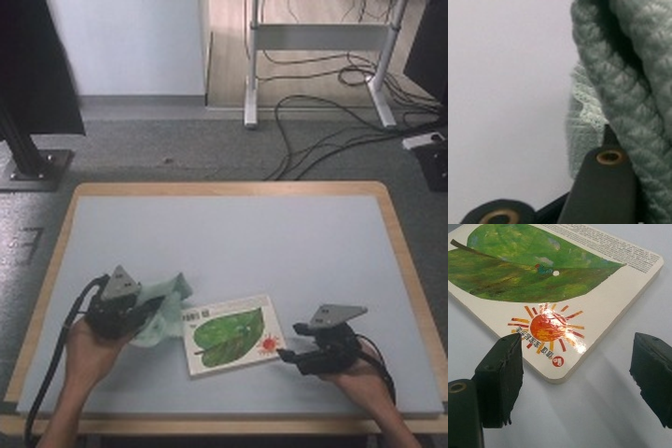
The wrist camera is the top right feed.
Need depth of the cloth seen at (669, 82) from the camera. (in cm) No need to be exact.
6 centimetres
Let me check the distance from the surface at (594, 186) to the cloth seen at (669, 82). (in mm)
27 millimetres
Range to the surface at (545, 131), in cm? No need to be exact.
22 centimetres
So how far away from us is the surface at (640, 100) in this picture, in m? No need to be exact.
0.07 metres
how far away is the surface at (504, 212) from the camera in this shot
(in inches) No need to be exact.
3 inches
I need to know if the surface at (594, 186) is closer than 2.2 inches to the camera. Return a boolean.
false
